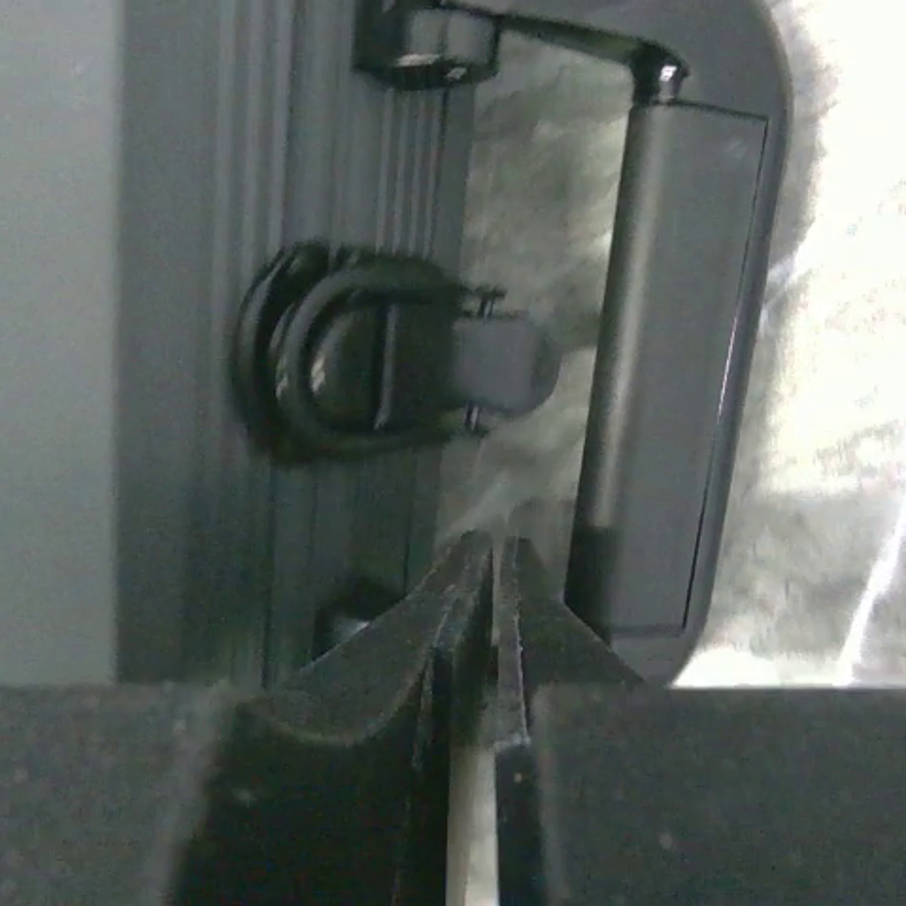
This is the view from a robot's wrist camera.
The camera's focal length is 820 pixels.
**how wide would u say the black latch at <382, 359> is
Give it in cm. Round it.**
3 cm.

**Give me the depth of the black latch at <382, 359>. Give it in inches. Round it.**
5 in.

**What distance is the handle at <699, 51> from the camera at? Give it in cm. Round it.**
12 cm.

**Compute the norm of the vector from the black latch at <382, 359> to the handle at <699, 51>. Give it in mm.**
67 mm.

